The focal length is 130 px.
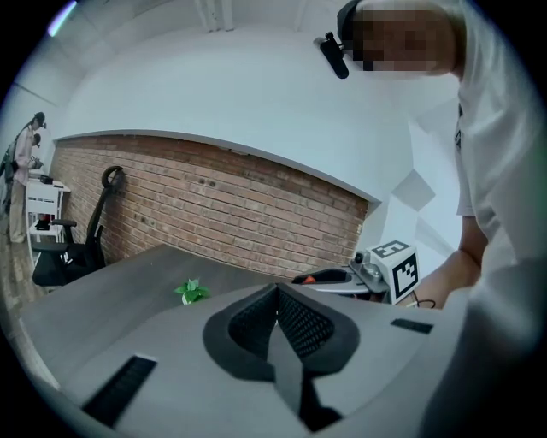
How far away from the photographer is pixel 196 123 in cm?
54.5

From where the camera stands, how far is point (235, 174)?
71.8 centimetres

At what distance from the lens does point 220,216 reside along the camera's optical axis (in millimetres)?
723

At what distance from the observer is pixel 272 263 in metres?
0.78

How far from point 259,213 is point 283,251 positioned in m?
0.27

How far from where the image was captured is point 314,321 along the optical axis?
0.215 feet

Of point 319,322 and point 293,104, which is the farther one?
point 293,104

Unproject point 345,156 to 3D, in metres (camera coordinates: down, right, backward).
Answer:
(-0.360, 0.411, -0.652)

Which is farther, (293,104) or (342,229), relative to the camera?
(342,229)

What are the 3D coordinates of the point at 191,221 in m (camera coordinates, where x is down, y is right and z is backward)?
(0.013, -0.500, -0.703)

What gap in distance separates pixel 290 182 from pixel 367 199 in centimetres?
54.7

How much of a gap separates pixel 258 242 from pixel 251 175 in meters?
0.40

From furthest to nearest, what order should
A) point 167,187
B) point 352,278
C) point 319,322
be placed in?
point 167,187 > point 352,278 > point 319,322

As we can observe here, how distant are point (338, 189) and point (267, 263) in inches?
26.20

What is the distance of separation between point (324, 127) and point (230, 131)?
525mm

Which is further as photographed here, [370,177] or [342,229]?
[342,229]

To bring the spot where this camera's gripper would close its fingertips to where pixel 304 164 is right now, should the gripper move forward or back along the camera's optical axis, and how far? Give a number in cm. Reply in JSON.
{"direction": "forward", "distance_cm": 51.7}

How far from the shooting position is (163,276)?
0.41 meters

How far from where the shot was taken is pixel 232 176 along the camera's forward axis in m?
0.72

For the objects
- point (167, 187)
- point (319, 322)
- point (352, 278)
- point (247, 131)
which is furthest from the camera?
point (167, 187)

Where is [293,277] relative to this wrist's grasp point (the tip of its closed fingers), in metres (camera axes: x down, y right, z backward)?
(0.335, 0.117, -0.696)

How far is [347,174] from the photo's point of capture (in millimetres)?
659

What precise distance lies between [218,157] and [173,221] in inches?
19.19

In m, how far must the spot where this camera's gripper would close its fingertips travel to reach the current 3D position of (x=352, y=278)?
0.14

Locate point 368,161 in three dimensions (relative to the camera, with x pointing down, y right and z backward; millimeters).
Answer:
(-367, 597, -674)

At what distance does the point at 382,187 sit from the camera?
69.7 cm

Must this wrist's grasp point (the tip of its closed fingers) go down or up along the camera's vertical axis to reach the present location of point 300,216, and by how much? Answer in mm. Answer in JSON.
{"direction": "up", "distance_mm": 66}
